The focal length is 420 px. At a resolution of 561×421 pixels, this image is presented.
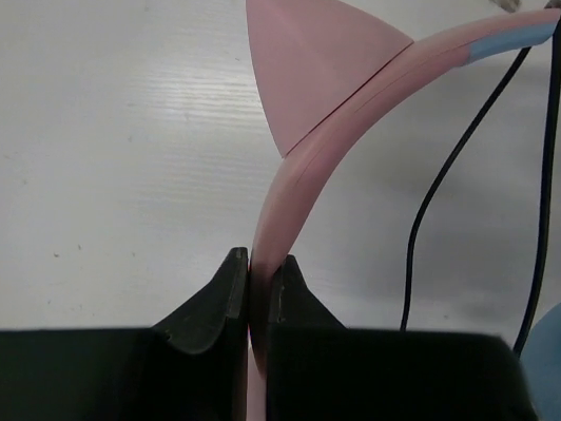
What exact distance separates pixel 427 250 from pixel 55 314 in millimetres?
335

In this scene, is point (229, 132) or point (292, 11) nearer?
point (292, 11)

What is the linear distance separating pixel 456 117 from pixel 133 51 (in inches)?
9.47

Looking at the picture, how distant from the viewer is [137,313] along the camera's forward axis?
0.367 meters

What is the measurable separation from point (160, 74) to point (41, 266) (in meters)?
0.207

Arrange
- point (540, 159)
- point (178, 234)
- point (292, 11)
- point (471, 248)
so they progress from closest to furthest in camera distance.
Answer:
point (292, 11) < point (540, 159) < point (471, 248) < point (178, 234)

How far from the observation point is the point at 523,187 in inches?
11.39

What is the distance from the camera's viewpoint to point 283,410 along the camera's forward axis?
0.099 ft

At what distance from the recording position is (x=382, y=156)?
30.0cm

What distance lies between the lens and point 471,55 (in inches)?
4.12

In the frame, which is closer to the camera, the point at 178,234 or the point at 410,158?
the point at 410,158

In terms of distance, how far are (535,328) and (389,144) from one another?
0.526ft

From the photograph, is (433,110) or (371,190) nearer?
(433,110)

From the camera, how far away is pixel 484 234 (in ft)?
0.989

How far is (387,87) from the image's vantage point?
106 millimetres

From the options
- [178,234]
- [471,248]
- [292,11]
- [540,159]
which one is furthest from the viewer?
[178,234]

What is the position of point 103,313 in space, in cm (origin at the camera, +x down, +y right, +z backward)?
(9.4, -16.0, -37.3)

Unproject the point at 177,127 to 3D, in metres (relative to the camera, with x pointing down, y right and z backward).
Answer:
(-0.064, -0.079, -0.320)

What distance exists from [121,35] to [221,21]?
7.9 centimetres

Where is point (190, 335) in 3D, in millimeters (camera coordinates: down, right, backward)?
(22, -16, -74)

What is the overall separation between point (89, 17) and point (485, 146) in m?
0.305

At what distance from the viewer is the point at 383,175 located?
0.996 feet

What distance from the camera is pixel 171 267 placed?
0.351 metres
